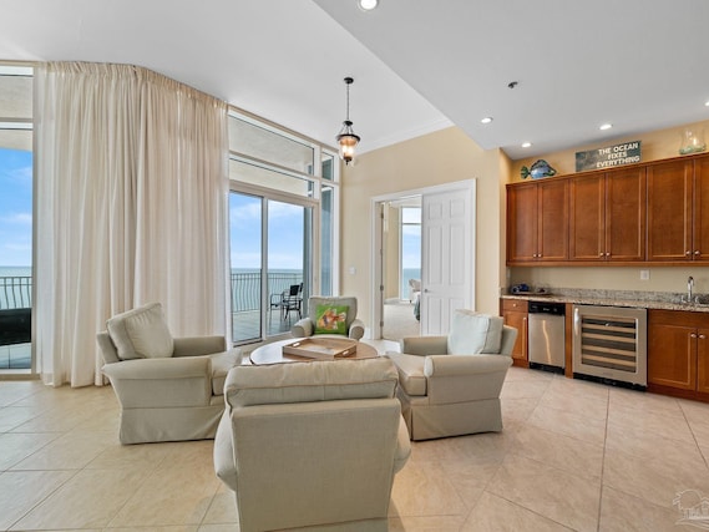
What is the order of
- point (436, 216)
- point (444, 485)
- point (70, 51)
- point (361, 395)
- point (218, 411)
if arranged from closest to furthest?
point (361, 395), point (444, 485), point (218, 411), point (70, 51), point (436, 216)

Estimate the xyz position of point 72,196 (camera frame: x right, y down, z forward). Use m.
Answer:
(-2.98, -0.74, 3.25)

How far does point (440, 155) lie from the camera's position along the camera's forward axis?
15.8 ft

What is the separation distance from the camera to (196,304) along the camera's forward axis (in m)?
3.89

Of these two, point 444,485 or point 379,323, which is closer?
point 444,485

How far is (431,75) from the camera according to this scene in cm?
266

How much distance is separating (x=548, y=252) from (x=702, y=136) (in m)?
1.83

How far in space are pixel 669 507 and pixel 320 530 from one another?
1901 mm

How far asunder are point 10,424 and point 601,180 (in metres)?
6.35

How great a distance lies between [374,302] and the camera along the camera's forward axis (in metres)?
5.63

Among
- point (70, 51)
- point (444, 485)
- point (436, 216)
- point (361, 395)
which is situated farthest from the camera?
point (436, 216)

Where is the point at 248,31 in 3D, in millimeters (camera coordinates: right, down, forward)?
(-958, -2106, 2825)

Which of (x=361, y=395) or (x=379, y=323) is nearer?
(x=361, y=395)

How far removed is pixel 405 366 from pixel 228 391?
1.69m

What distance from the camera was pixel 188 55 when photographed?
10.5ft

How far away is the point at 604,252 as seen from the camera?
392 cm

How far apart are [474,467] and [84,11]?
4.64 metres

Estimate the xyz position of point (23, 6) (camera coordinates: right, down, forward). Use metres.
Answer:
(-2.77, -2.16, 2.55)

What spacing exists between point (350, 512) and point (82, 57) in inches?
185

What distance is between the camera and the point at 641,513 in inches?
68.1

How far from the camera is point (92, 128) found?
10.8ft

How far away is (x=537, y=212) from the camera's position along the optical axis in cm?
438

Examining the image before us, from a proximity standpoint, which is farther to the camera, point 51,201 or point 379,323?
point 379,323
